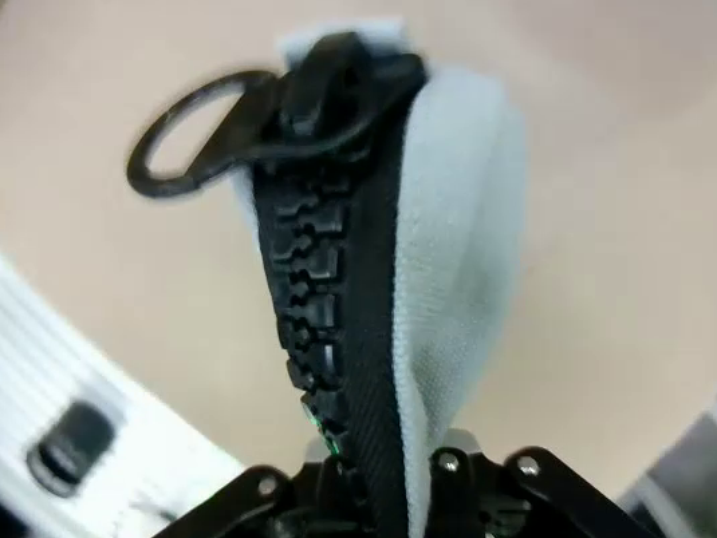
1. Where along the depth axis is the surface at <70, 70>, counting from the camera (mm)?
About 296 millimeters.
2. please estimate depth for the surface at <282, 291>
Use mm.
About 83 millimeters.
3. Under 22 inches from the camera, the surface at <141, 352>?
Yes.
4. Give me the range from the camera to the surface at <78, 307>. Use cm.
About 33.8 centimeters.
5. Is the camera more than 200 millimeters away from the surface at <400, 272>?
No.
